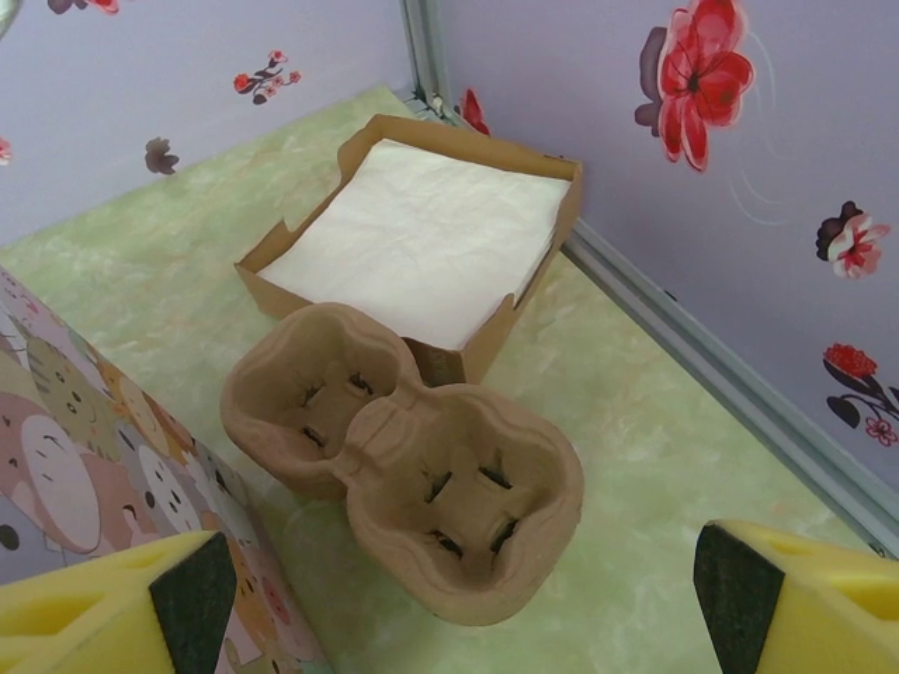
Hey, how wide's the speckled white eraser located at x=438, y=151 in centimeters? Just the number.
No speckled white eraser in view.

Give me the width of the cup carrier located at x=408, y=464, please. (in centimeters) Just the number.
9.3

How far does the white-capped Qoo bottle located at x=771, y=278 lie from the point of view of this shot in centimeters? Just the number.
Not visible.

